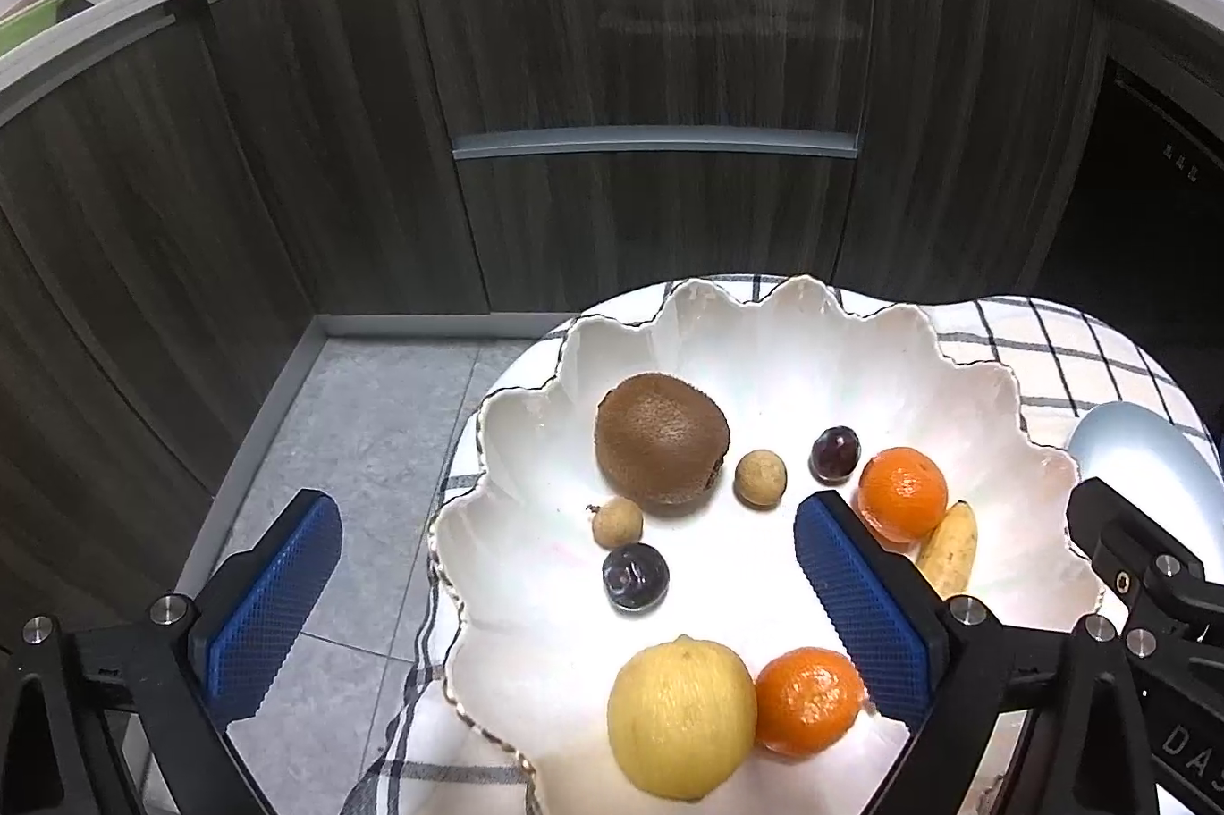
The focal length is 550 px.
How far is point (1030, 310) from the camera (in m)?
0.33
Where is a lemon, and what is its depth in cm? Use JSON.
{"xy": [680, 701], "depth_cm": 14.7}
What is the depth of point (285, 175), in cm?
82.5
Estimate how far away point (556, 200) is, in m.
0.81
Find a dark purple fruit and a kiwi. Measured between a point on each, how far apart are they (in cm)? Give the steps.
Dark purple fruit: pixel (636, 572), depth: about 21.6 cm
Kiwi: pixel (661, 439), depth: about 23.5 cm
Gap in the image plane: about 5.6 cm
Depth gap = 23.5 - 21.6 = 1.9 cm
Distance = sqrt(gap in the image plane^2 + depth gap^2) = sqrt(5.6^2 + 1.9^2) = 5.9 cm
